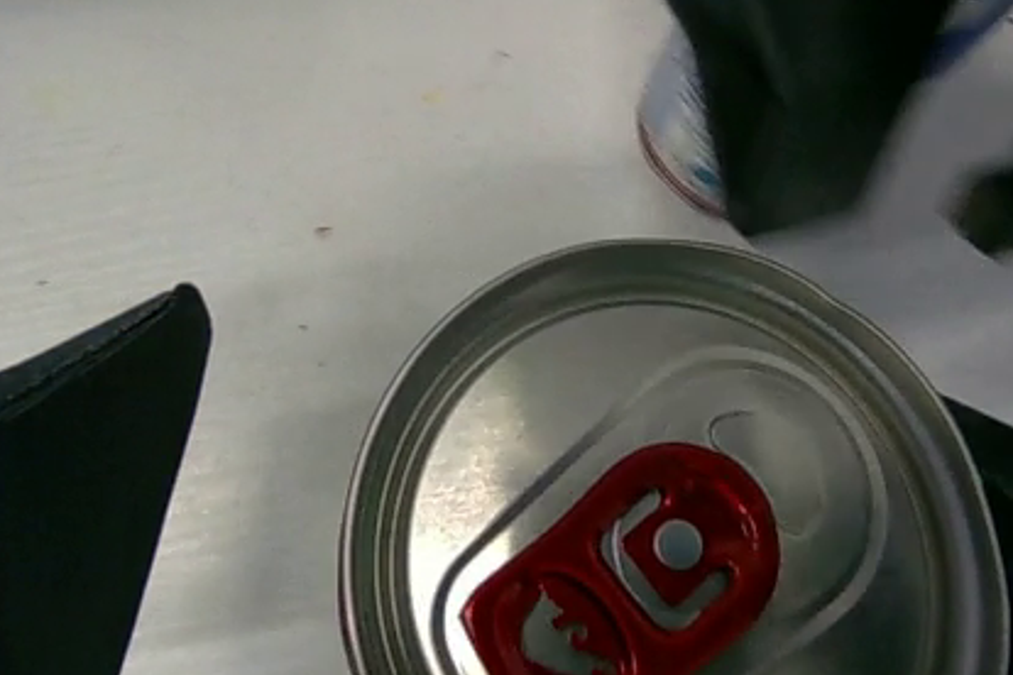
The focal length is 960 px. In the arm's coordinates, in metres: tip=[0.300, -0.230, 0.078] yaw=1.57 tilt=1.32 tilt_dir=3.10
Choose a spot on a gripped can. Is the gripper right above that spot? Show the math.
Gripped can: at (669, 108)
Going straight down, the gripper lands at: (438, 416)
Error right in the image ≈ 0.052 m
Error up in the image ≈ 0.075 m
Image right, in the arm's axes = (cos(yaw), sin(yaw)) = (cos(1.57), sin(1.57)) = (0.001, 1.000)
Image up, in the arm's axes = (-sin(yaw), cos(yaw)) = (-1.000, 0.001)
Move = error right · image right + error up · image up = 0.052 · (0.001, 1.000) + 0.075 · (-1.000, 0.001) = (-0.075, 0.052) m
New position = tip + move = (0.300, -0.230) + (-0.075, 0.052) = (0.225, -0.178) m
Length of the move = √((-0.075)² + 0.052²) = 0.091 m
Lined up (within 0.02 m)? 0.091 ≥ 0.02, so no
